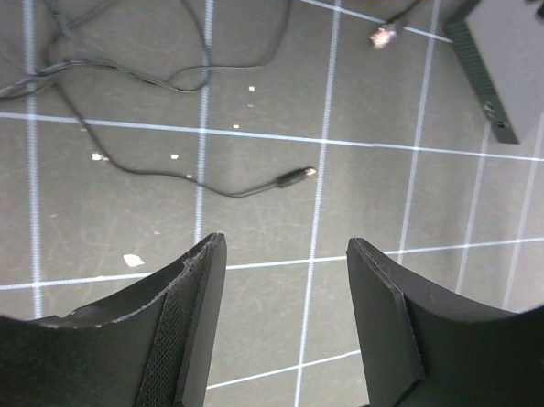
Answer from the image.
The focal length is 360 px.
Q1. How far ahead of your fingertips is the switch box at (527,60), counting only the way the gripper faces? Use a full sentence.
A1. For the fingertips to be even with the switch box at (527,60), the arm must advance 26.6 centimeters.

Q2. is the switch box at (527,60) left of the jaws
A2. No

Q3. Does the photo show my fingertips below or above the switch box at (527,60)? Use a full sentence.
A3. The fingertips appear below the switch box at (527,60) in the photo.

